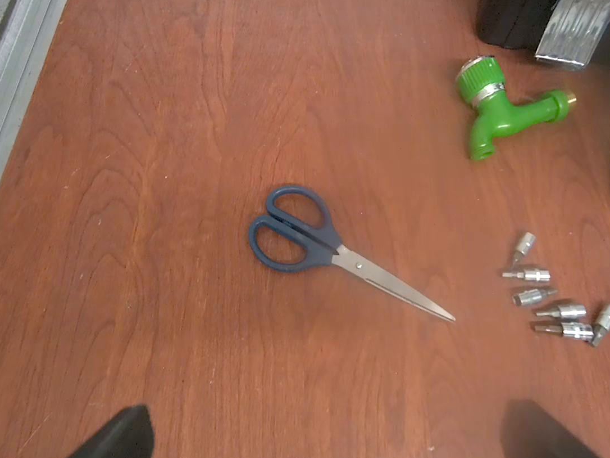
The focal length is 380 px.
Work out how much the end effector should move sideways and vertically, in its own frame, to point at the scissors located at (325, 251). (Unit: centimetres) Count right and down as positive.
(-0.5, 7.7)
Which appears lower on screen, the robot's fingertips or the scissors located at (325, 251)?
The robot's fingertips
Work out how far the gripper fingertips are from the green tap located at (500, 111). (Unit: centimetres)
30.2
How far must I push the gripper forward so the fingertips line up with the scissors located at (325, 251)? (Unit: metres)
0.182
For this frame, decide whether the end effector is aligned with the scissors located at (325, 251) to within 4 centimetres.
No
